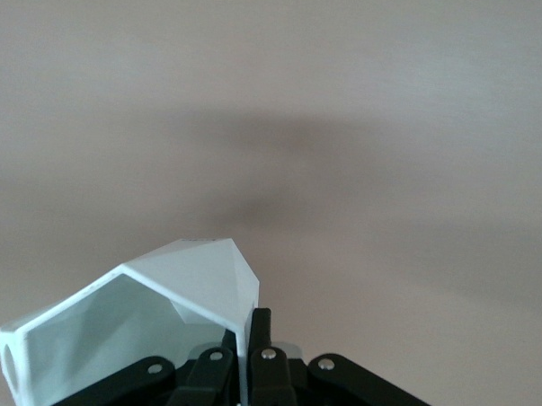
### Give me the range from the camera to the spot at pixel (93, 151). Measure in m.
0.423 metres

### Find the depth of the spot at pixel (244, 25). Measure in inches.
13.2 inches

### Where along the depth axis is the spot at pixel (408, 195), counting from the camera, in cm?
33.2 centimetres

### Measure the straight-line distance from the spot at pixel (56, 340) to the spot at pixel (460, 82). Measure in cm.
33.5 centimetres

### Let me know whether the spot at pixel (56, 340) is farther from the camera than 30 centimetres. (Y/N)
N

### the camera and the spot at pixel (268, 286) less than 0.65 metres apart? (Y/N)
Y

